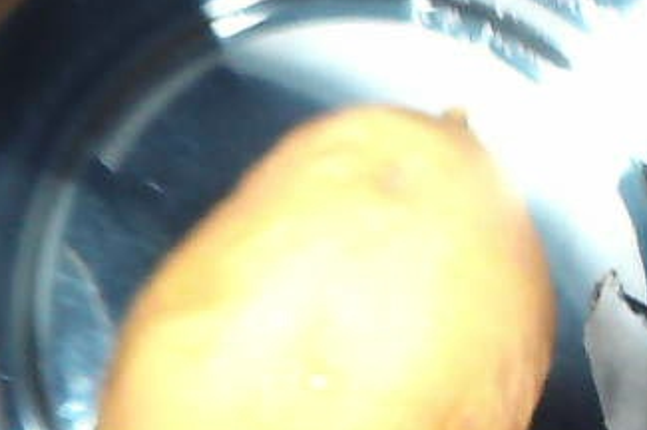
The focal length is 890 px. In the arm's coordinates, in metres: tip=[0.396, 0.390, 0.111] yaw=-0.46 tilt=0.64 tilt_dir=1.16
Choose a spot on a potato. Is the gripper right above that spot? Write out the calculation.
Potato: pixel (313, 355)
Going straight down, the gripper lands at: (277, 305)
Gap right in the image ≈ 0.005 m
Gap up in the image ≈ -0.008 m
Image right, in the arm's axes = (cos(yaw), sin(yaw)) = (cos(-0.46), sin(-0.46)) = (0.896, -0.444)
Image up, in the arm's axes = (-sin(yaw), cos(yaw)) = (0.444, 0.896)
Move = gap right × image right + gap up × image up = 0.005 × (0.896, -0.444) + (-0.008) × (0.444, 0.896) = (0.001, -0.009) m
New position = tip + move = (0.396, 0.390) + (0.001, -0.009) = (0.397, 0.381) m
Distance to move = √(0.001² + (-0.009)²) = 0.009 m
Lined up (within 0.02 m)? 0.009 < 0.02, so yes
